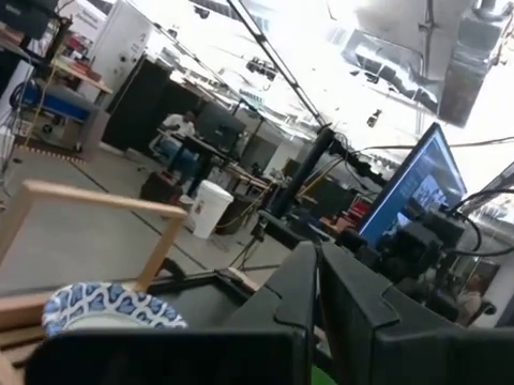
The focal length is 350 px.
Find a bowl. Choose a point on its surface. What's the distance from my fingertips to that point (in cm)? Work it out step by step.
Where the fingertips would meet: at (317, 256), depth ≈ 11.0 cm
Bowl: at (88, 305), depth ≈ 43.5 cm
Ahead = object depth - fingertip depth = 43.5 - 11.0 = 32.5 cm
Right of the fingertips ≈ -26.0 cm
Down from the fingertips ≈ 11.9 cm
Straight-line distance = √(ahead² + right² + down²) = √(32.5² + (-26.0)² + 11.9²) = 43.3 cm
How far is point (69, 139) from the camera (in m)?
4.719
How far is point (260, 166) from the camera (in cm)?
544.6
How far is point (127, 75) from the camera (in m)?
5.128
